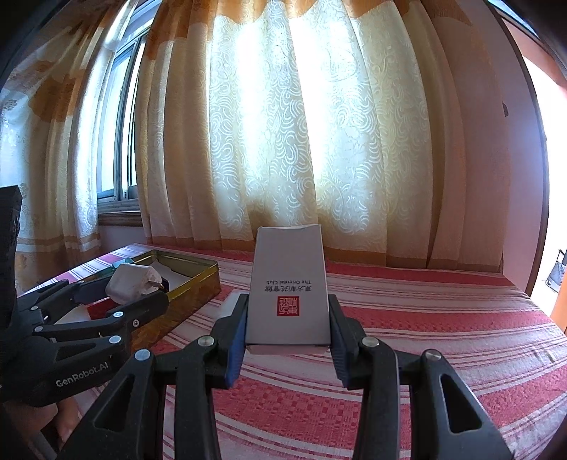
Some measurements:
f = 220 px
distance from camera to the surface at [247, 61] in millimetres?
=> Looks like 396 mm.
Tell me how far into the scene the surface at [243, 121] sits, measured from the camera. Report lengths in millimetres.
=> Roughly 464 mm.
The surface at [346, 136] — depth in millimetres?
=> Maybe 389 mm.
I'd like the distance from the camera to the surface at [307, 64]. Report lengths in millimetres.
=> Depth: 367 mm.
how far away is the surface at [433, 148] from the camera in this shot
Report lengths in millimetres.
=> It's roughly 344 mm from the lens.
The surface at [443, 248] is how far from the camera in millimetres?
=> It's 402 mm away.
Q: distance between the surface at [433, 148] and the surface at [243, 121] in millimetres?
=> That's roughly 439 mm.
